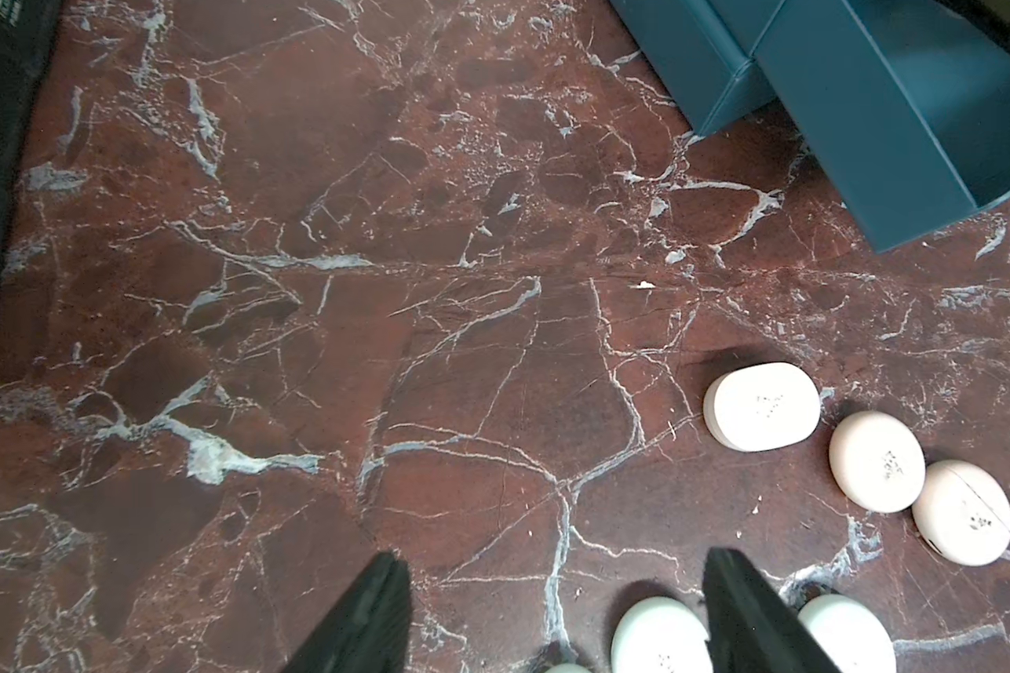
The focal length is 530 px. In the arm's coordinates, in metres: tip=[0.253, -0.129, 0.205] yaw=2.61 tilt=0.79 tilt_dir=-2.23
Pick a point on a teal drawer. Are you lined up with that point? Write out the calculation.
Teal drawer: at (711, 77)
Going straight down, the gripper lands at: (508, 496)
Gap right in the picture ≈ 0.108 m
Gap up in the picture ≈ 0.212 m
Picture right, in the arm's axes = (cos(yaw), sin(yaw)) = (cos(2.61), sin(2.61)) = (-0.862, 0.507)
Picture up, in the arm's axes = (-sin(yaw), cos(yaw)) = (-0.507, -0.862)
Move = gap right * picture right + gap up * picture up = 0.108 * (-0.862, 0.507) + 0.212 * (-0.507, -0.862) = (-0.201, -0.128) m
Target = tip + move = (0.253, -0.129) + (-0.201, -0.128) = (0.052, -0.257) m
Distance to move = sqrt((-0.201)^2 + (-0.128)^2) = 0.238 m
Lined up (within 0.02 m)? 0.238 >= 0.02, so no
